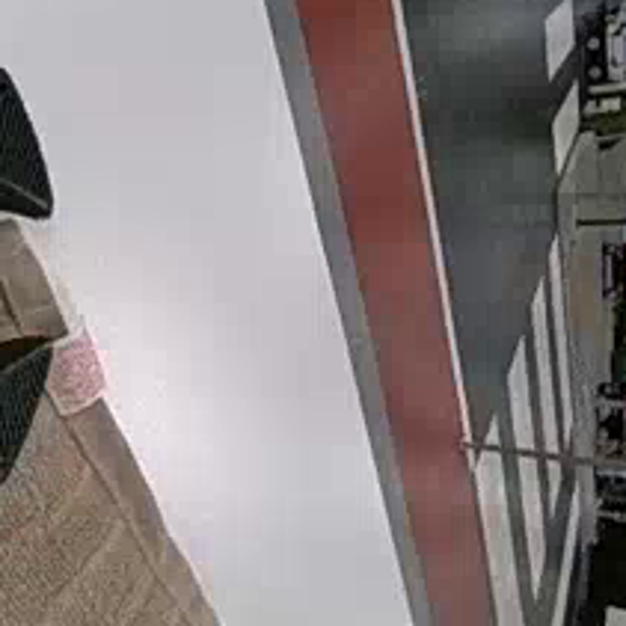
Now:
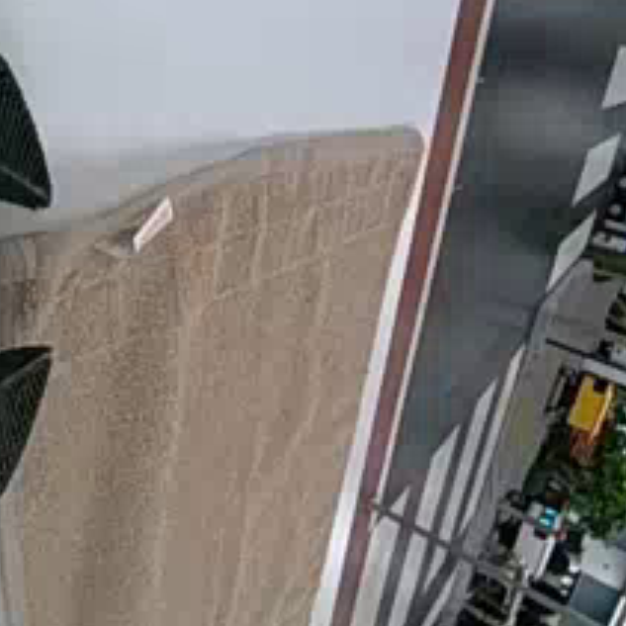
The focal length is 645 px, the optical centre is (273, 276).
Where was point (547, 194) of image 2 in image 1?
[519, 81]
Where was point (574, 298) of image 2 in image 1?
[588, 172]
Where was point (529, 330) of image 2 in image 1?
[556, 220]
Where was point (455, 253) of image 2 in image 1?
[447, 162]
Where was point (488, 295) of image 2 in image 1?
[498, 195]
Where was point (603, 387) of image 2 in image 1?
out of view
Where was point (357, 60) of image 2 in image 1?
out of view
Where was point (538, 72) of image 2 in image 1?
out of view
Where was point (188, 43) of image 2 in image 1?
out of view
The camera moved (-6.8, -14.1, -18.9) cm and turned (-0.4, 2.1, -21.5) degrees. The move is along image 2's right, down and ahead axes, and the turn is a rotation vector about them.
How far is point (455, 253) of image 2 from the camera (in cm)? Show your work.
Same point in image 1: (447, 162)
Lens distortion: small
With the camera's turn undone = (447, 162) rotated by (0.4, -2.1, 21.5) degrees = (453, 225)
Disparity in y = 225 - 253 = -28 px
Pixels from centre = 225 - 276 = -51 px
Depth = (focal length * move down - pixels from centre * move ahead) / disparity = (645 * (-14.1) - (-51) * (-18.9)) / (-28) = (-9094.5 - 963.9) / (-28) = -10058.4 / (-28) = 359.2 cm
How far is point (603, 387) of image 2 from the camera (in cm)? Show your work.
Same point in image 1: out of view, so can't triangulate
Estimated depth ~ 890.9 cm
